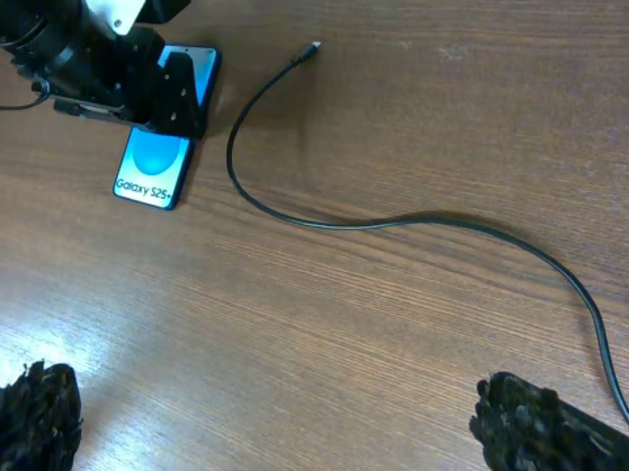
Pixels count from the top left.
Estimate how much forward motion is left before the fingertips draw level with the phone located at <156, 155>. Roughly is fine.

0.32 metres

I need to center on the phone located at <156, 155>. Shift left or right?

left

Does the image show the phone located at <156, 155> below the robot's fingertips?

no

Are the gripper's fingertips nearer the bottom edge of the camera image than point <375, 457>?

no

